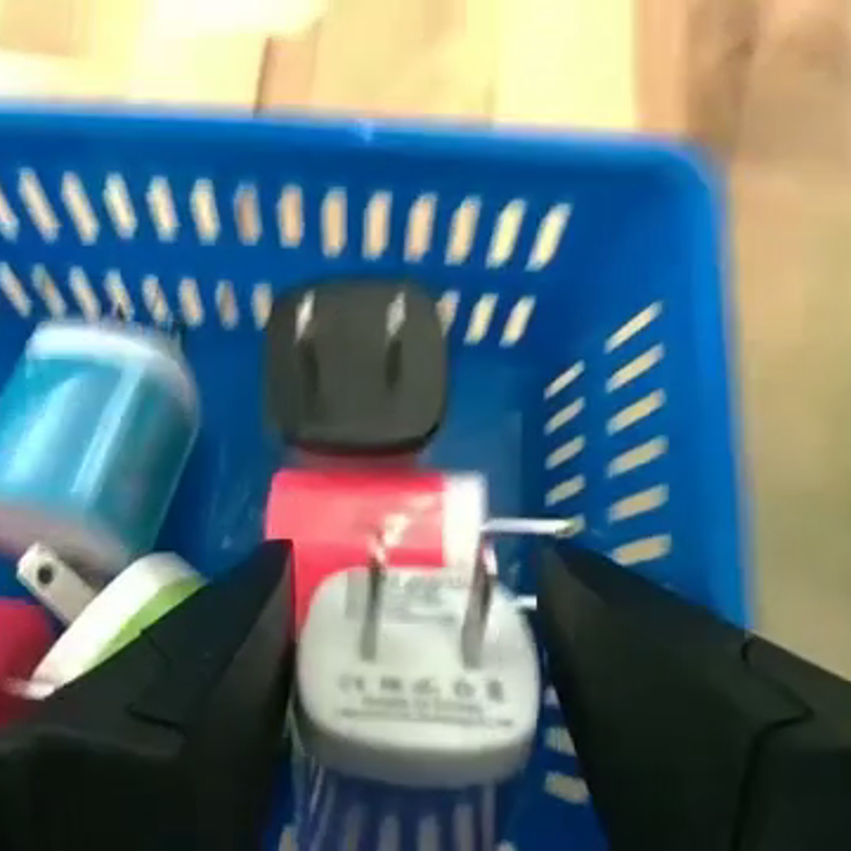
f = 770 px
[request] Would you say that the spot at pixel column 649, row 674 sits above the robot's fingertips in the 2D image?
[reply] No.
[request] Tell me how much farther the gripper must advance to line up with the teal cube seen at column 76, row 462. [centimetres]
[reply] Approximately 1.2 cm.
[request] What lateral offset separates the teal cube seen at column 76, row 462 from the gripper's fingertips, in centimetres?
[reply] Left: 5.3 cm.
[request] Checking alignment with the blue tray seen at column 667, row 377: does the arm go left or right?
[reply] Right.
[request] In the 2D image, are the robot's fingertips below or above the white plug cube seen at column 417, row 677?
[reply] Above.
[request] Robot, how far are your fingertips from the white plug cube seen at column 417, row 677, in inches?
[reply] Approximately 0.9 in.
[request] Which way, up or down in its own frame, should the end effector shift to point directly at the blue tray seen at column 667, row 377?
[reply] Up.
